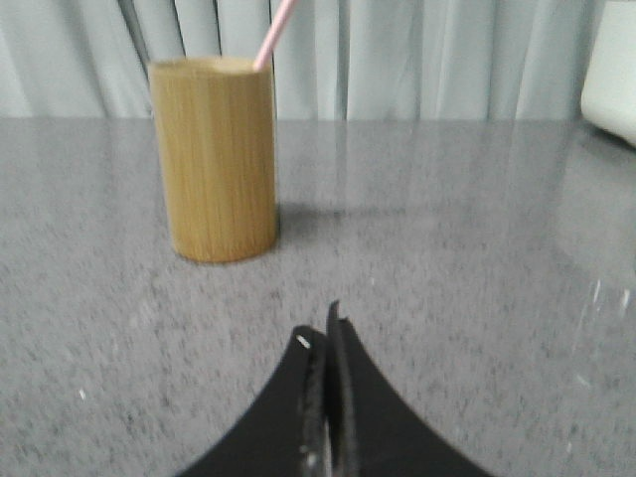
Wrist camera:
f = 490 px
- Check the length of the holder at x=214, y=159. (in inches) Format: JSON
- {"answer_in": 5.9}
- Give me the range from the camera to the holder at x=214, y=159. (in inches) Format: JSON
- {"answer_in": 12.5}
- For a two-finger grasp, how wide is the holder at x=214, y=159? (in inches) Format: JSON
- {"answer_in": 3.0}
